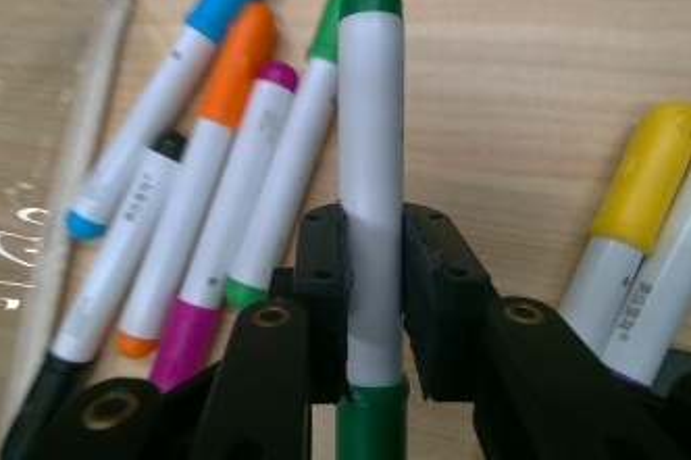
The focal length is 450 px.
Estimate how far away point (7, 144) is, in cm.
19.3
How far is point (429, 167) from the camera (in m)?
0.159
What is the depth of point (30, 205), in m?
0.187
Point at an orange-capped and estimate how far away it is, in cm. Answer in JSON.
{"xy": [248, 48], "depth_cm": 16.1}
